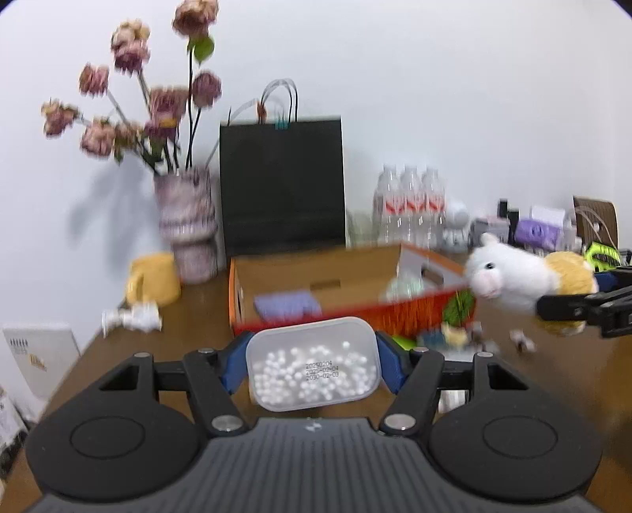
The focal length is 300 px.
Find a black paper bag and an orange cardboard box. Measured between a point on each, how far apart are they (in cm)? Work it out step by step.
Black paper bag: at (283, 186), depth ≈ 58.4 cm
Orange cardboard box: at (316, 272), depth ≈ 54.3 cm
Offset across the image ≈ 18.6 cm
Depth offset = 58.4 − 54.3 = 4.1 cm
Straight-line distance = √(offset across the image² + depth offset²) = √(18.6² + 4.1²) = 19.0 cm
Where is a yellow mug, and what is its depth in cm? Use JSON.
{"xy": [155, 278], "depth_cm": 48.3}
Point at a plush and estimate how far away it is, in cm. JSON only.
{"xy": [514, 276], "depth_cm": 18.3}
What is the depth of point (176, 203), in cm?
53.6
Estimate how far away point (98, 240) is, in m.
0.631
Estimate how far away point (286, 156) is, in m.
0.570
